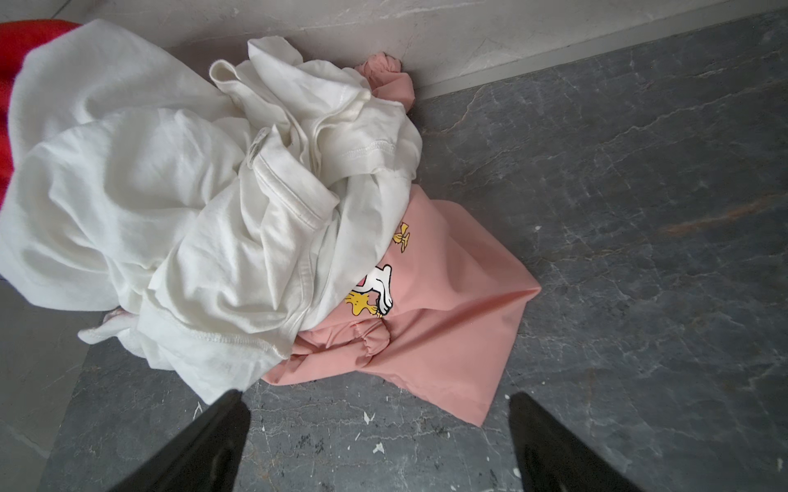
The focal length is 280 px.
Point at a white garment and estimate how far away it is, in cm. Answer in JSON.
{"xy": [200, 212], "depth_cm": 21.2}
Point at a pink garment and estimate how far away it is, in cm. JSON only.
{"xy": [390, 80], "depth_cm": 30.8}
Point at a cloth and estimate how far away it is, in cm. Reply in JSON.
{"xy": [436, 342], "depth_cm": 22.0}
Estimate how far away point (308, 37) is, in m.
0.315
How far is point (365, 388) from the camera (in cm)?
26.0
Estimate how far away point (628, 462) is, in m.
0.176
